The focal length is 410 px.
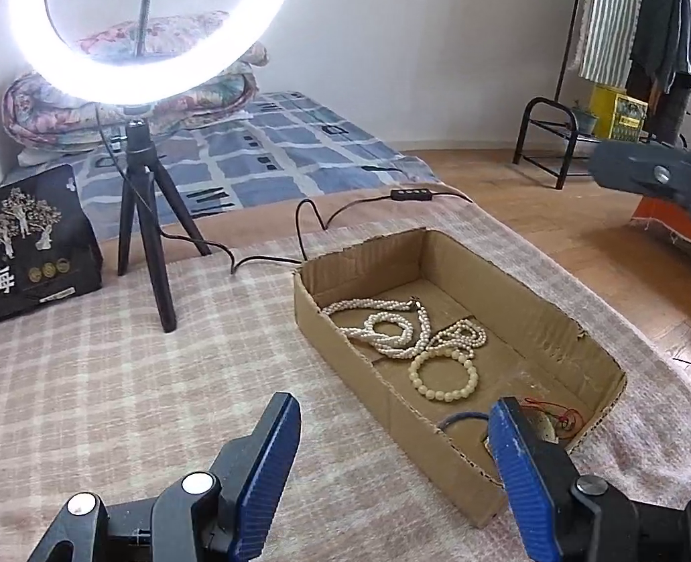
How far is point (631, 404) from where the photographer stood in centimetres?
31.5

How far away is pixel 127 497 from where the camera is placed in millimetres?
235

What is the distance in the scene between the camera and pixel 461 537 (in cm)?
22.7

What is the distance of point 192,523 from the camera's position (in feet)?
0.213

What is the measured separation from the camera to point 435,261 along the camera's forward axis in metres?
0.437

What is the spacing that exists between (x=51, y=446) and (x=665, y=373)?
58.9 centimetres

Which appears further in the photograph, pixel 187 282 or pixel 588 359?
pixel 187 282

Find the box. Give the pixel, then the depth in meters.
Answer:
(590, 347), 0.301 meters

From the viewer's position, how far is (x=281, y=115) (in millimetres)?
1179

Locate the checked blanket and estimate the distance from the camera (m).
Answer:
[55,412], 0.283 m

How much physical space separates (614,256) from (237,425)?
4.589ft

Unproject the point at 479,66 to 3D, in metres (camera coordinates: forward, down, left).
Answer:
(1.783, -1.075, -0.636)

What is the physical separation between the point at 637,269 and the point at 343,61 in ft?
4.594

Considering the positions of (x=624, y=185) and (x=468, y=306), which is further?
(x=468, y=306)

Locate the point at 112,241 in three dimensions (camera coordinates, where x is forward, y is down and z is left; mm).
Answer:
(505, -56, 322)

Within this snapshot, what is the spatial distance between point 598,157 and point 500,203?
147.7cm

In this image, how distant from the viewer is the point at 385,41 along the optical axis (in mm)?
1558

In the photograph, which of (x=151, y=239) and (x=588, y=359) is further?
(x=151, y=239)

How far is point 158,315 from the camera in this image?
398mm
